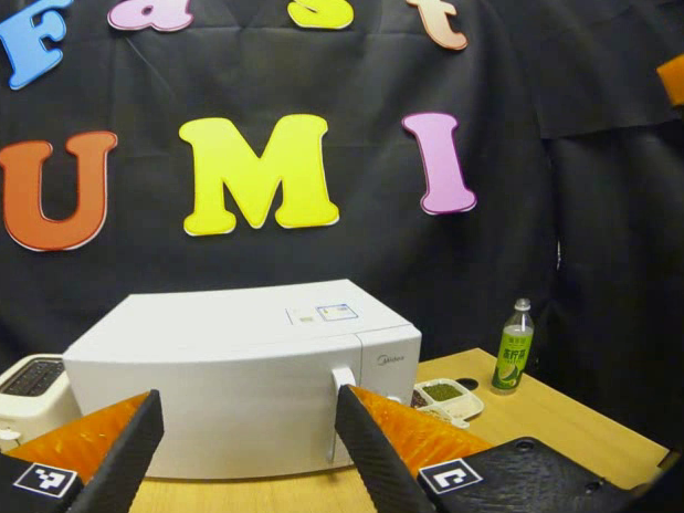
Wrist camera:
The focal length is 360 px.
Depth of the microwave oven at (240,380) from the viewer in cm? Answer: About 34.0 cm
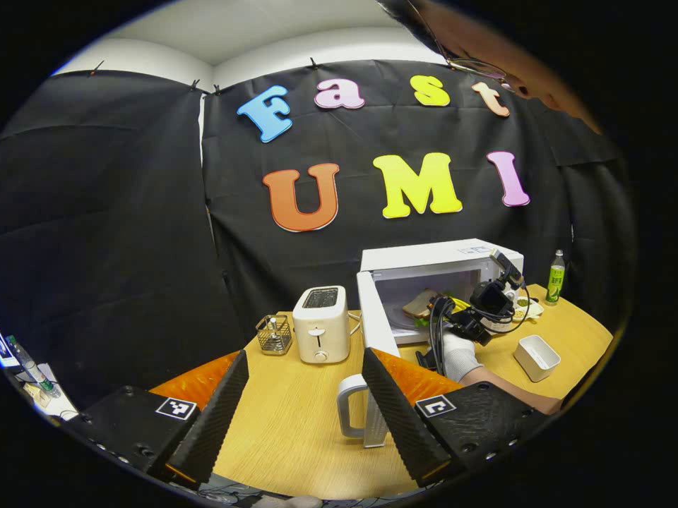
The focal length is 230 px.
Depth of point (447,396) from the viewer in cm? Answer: About 7.2 cm
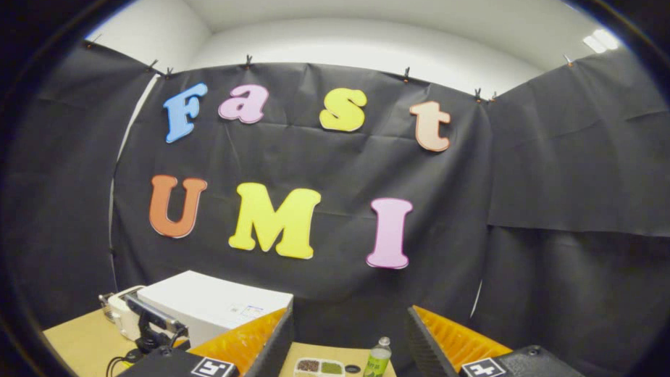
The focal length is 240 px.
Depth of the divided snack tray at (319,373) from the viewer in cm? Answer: About 49.2 cm
